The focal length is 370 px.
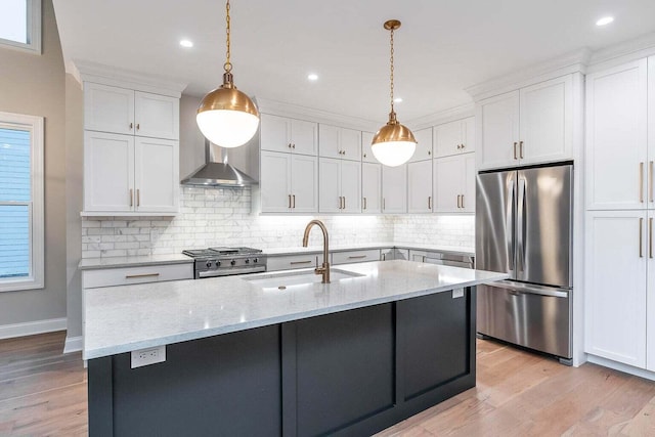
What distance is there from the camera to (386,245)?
5.18m

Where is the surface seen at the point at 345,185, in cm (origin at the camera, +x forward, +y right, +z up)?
(502, 24, 44)

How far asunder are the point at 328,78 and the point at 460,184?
2.14 meters

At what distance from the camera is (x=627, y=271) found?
2.98m

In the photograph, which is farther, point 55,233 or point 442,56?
point 55,233

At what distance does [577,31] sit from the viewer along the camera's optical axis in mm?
2719

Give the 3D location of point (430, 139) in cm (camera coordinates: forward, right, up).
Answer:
(503, 139, 107)

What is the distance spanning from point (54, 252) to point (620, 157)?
575 cm

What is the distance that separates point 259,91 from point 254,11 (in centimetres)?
159

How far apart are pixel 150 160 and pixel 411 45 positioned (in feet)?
8.65

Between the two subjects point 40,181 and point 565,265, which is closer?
point 565,265

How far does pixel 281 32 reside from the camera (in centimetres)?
272

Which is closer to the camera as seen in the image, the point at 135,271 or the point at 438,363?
the point at 438,363

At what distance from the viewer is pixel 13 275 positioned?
13.6ft

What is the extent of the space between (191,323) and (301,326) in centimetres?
64

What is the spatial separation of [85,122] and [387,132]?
2.75m

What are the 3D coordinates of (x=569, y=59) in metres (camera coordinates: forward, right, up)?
(3.13, 2.04, 1.34)

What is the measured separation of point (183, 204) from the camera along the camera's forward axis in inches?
163

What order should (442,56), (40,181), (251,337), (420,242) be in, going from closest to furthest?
(251,337) < (442,56) < (40,181) < (420,242)

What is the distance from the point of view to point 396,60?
126 inches

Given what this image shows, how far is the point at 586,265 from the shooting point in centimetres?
323

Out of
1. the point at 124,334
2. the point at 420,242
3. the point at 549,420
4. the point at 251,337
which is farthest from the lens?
the point at 420,242

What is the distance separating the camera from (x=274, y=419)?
1846mm
